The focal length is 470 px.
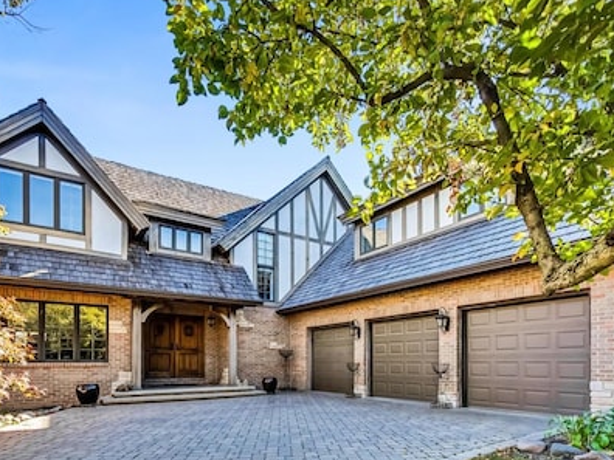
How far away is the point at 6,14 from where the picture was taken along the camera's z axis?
550cm

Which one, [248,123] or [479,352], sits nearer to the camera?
[248,123]

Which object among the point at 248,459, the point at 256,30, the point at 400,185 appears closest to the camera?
the point at 256,30

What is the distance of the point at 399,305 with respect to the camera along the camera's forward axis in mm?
12272

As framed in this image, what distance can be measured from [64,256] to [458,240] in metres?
10.2

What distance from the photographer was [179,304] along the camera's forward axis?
1471 cm

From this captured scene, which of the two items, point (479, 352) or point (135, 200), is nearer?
point (479, 352)

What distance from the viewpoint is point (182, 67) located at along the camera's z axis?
135 inches

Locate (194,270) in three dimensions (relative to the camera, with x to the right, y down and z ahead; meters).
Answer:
(-3.59, 1.26, 15.01)

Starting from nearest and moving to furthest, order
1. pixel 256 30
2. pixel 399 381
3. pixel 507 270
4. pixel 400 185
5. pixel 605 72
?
pixel 605 72, pixel 256 30, pixel 400 185, pixel 507 270, pixel 399 381

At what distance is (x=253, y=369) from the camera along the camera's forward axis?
15831 millimetres

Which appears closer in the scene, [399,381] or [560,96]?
[560,96]

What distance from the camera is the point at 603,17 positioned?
2.53 m

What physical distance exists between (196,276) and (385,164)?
36.4ft

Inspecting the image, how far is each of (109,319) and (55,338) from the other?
138cm

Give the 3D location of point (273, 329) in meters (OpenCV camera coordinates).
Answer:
(-1.16, 3.43, 16.51)

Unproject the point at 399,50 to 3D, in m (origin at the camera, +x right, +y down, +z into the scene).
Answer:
(0.83, -1.63, 4.12)

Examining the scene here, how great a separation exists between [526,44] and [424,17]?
95 cm

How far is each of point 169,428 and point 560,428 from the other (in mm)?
6443

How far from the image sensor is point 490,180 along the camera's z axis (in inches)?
155

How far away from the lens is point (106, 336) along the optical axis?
1294cm

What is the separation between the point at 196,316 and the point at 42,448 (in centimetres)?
880

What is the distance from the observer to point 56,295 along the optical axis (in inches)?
478
